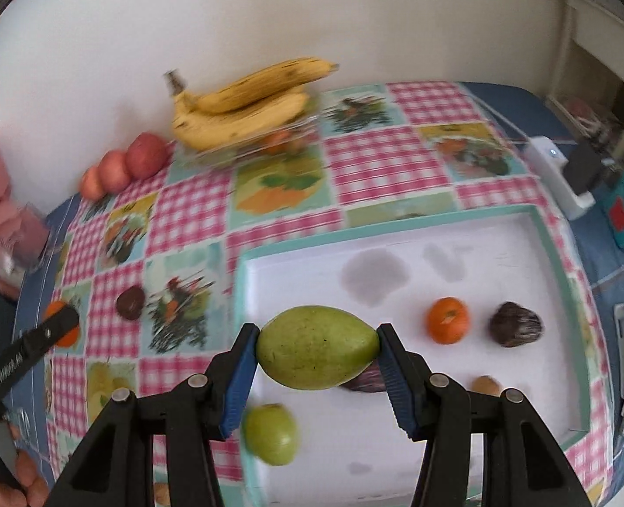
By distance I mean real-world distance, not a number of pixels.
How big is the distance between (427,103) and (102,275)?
50.7cm

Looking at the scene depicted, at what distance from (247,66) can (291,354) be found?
15.11 inches

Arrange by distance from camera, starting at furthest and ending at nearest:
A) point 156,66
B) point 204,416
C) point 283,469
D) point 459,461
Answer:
point 156,66
point 283,469
point 204,416
point 459,461

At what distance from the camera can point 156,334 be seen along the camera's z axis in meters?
0.230

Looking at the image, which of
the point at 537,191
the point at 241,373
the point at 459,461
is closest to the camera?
the point at 459,461

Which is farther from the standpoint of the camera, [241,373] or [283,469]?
[283,469]

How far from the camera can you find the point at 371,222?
231 millimetres

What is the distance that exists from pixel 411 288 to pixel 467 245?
0.218 feet

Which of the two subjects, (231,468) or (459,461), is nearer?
(459,461)

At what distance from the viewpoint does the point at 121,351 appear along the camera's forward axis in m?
0.229

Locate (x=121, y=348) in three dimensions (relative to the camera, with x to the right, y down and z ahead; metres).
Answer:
(-0.214, 0.105, 0.230)

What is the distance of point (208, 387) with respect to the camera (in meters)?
0.070

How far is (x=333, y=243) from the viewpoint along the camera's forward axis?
0.217 metres

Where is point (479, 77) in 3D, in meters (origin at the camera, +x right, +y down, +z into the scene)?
(0.284, -0.305, 0.317)

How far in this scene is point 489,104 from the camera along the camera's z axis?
0.293m

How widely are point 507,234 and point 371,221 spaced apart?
13.2 centimetres

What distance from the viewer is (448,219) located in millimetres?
198

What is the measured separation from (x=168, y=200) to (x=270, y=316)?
8.57 inches

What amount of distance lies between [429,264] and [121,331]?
1.069 ft

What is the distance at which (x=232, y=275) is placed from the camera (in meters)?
0.242

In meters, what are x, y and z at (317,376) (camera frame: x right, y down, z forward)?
(0.002, 0.046, 0.093)

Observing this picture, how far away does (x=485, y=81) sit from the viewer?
1.055 feet

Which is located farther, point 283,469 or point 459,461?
point 283,469
